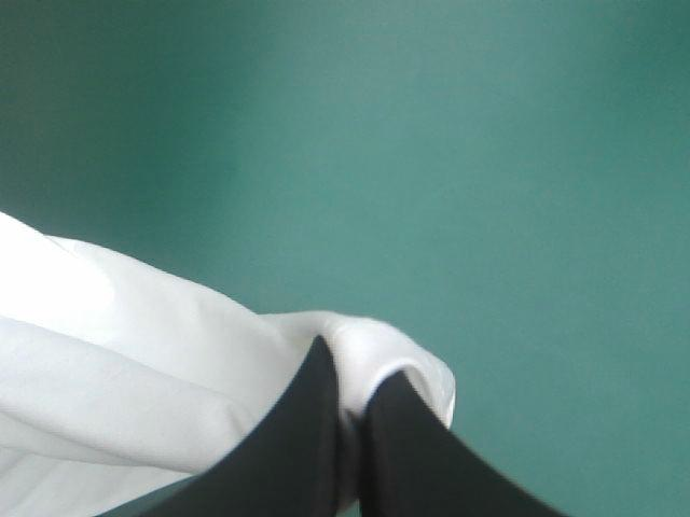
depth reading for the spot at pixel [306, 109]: 41.1cm
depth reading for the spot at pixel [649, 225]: 39.9cm
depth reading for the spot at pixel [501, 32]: 44.3cm
